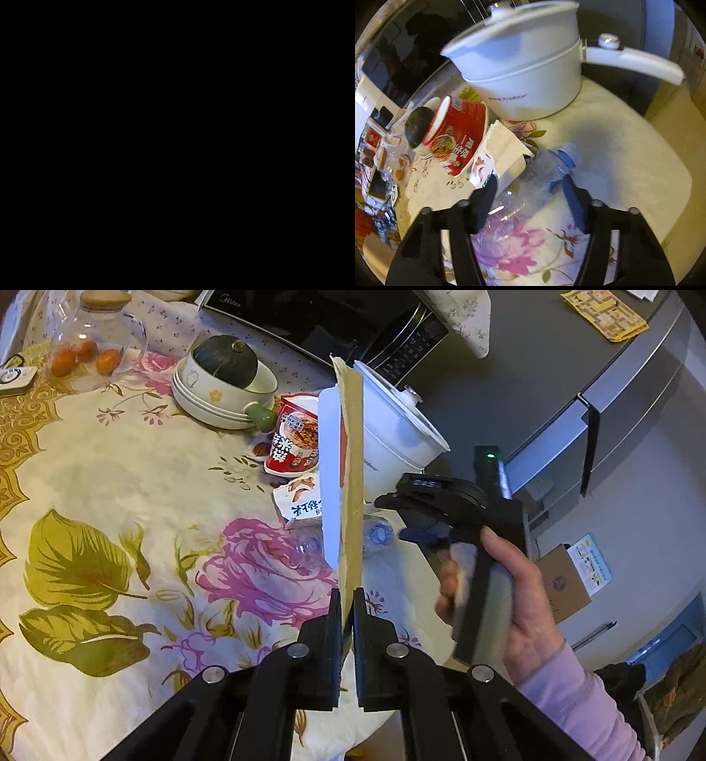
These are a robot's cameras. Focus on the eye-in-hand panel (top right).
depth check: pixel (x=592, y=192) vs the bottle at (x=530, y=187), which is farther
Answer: The bottle at (x=530, y=187)
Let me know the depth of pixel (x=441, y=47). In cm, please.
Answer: 22.2 centimeters
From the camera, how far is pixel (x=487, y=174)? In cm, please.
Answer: 17.9 centimeters
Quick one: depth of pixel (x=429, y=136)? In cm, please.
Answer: 15.2 centimeters
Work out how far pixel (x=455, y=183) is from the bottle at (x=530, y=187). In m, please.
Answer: 0.162 meters
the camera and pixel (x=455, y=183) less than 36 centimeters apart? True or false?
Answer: True
